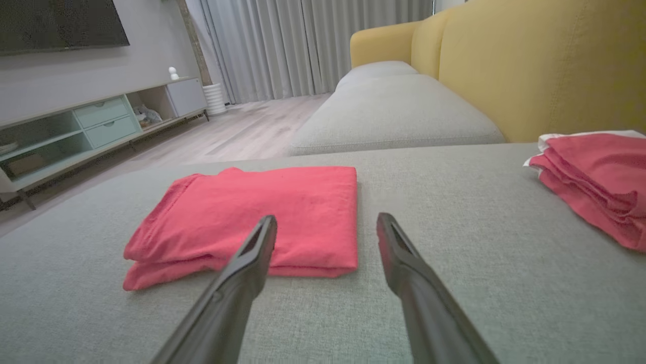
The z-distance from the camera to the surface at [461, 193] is 27.4 cm.
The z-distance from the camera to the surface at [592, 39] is 39.2 cm.
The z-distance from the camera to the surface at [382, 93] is 92.1 cm.
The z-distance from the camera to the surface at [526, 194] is 26.1 cm.
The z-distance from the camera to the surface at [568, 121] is 46.5 cm.
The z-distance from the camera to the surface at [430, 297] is 6.9 cm.
